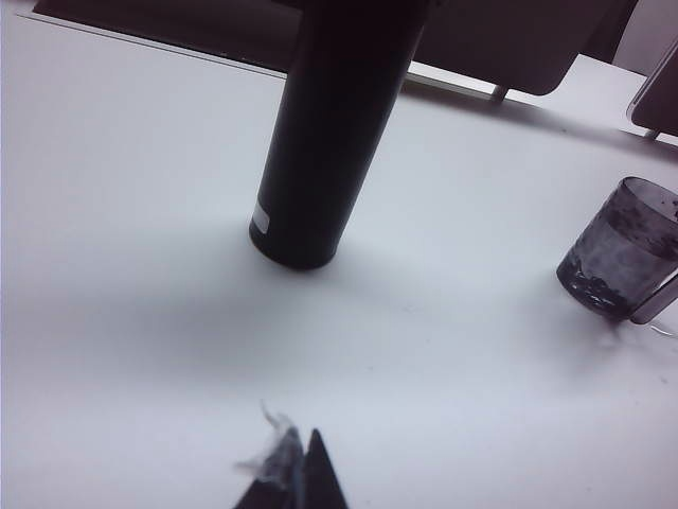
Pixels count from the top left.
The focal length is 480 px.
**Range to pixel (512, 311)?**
roughly 37.2 cm

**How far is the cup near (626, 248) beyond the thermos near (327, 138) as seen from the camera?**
roughly 10.7 cm

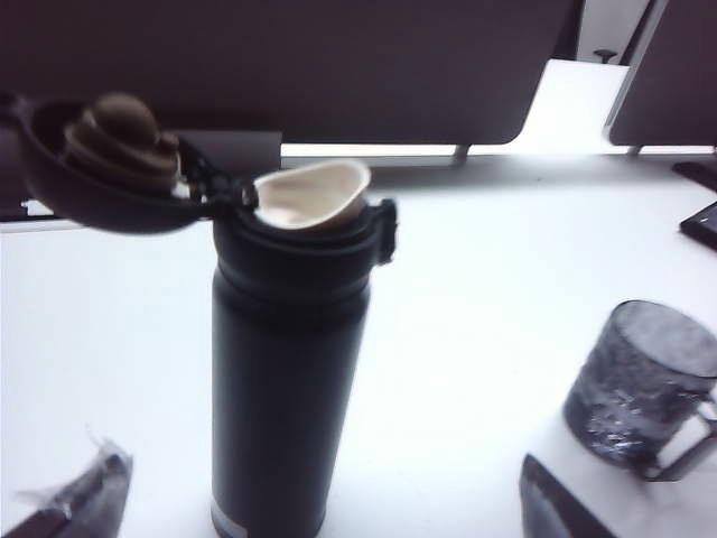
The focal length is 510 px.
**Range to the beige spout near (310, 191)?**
roughly 19.2 cm

